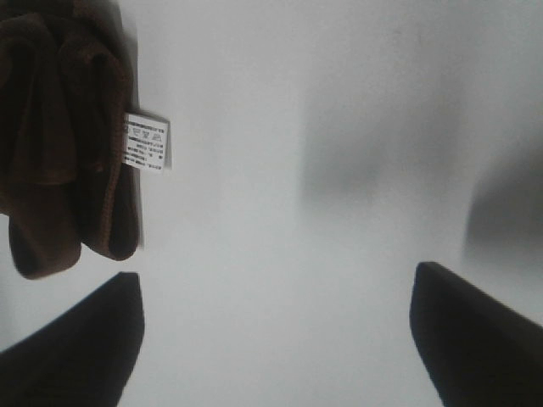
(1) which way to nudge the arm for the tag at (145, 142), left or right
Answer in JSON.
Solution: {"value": "left"}
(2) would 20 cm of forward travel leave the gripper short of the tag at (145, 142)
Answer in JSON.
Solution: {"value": false}
